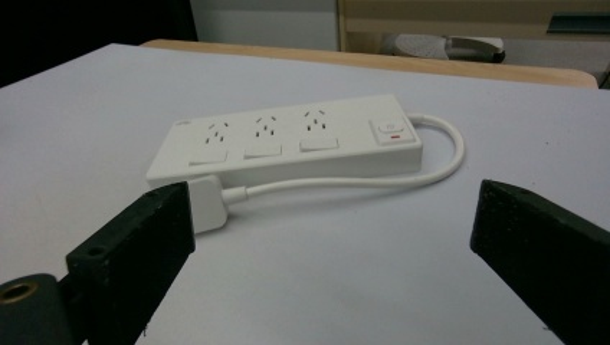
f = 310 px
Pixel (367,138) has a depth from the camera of 9.5 inches.
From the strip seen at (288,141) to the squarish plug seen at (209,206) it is 3.2 inches.
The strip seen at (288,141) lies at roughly 9.9 inches from the camera.
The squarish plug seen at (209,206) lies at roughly 8.3 inches from the camera.
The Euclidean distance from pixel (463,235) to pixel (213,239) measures 6.5 inches.
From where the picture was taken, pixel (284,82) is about 15.6 inches away.
